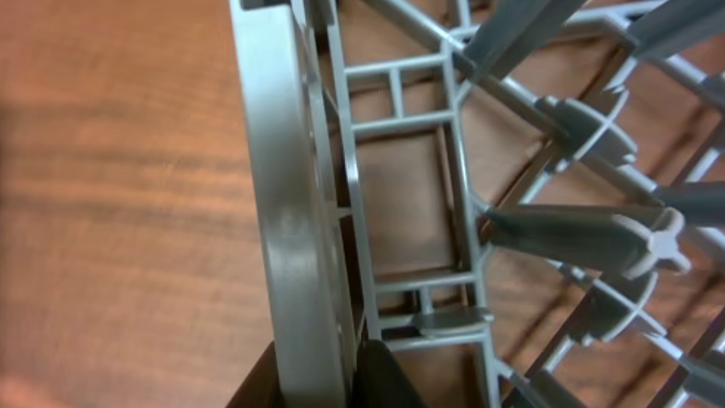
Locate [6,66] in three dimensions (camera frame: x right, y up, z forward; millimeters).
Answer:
(-152, 58, 189)

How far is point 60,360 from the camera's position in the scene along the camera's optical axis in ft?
0.600

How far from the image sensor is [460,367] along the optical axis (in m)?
0.176

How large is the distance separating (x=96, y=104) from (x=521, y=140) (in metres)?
0.169

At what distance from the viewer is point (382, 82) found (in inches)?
6.90

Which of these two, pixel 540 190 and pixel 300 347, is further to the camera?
pixel 540 190

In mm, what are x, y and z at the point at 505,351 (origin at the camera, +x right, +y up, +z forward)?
(51, -53, 176)

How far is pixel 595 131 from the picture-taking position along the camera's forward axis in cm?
15.5

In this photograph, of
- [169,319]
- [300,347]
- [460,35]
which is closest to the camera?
[300,347]

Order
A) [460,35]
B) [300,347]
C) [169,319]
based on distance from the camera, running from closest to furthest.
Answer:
[300,347] → [460,35] → [169,319]

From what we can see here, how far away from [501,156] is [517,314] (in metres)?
0.058

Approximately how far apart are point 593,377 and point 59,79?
0.238 metres

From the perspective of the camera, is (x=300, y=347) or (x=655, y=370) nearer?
(x=300, y=347)

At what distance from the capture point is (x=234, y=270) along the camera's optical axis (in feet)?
0.601

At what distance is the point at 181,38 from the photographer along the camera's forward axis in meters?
0.188

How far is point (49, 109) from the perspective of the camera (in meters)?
0.188

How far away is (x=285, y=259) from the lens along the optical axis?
65 mm

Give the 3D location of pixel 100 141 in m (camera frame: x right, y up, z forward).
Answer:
(-0.107, 0.026, 0.187)

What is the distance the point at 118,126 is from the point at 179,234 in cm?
5.1

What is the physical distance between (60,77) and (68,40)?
1.6 cm

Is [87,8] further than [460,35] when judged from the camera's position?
Yes

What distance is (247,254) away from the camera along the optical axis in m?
0.183

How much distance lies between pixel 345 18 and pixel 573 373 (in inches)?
6.16
